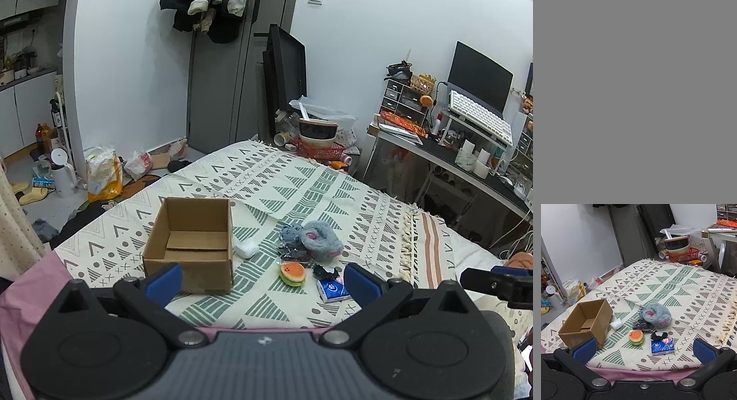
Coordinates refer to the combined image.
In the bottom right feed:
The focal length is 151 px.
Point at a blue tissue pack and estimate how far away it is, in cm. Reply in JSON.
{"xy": [662, 346], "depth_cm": 45.0}
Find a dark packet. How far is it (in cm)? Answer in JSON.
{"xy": [641, 325], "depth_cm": 52.7}
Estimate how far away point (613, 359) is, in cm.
45.2
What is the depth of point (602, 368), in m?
0.44
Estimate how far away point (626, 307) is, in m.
0.69
